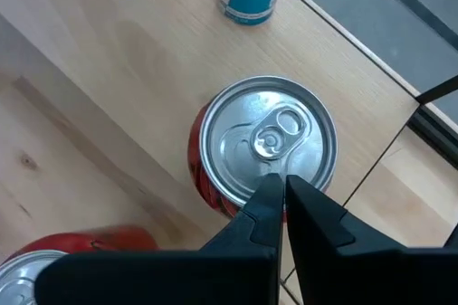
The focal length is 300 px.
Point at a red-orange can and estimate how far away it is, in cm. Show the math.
Position in the image: (264, 129)
Opposite edges: (188, 162), (332, 121)
Size in pixels = √((332 − 188)² + (162 − 121)²) = 150 px
Real size ≈ 6.5 cm
Distance = focal length × real size ÷ size in pixels = 300 × 6.5 ÷ 150 = 13.0 cm
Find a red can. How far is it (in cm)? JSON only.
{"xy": [113, 243], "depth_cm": 17.1}
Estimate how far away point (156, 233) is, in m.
0.26
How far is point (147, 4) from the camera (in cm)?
25.5
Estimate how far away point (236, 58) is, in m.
0.25
